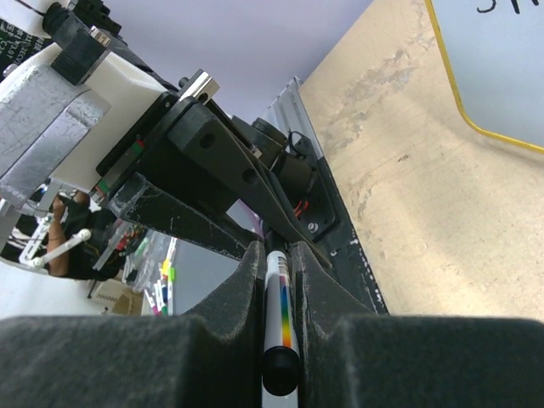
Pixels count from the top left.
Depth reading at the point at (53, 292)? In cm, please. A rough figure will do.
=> Roughly 271cm.
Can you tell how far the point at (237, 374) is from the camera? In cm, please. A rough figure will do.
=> It's about 6cm away.
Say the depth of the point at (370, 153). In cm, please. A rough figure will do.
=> Estimated at 46cm.
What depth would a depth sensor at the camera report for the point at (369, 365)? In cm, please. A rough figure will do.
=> I'd estimate 3cm.
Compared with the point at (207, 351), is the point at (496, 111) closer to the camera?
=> No
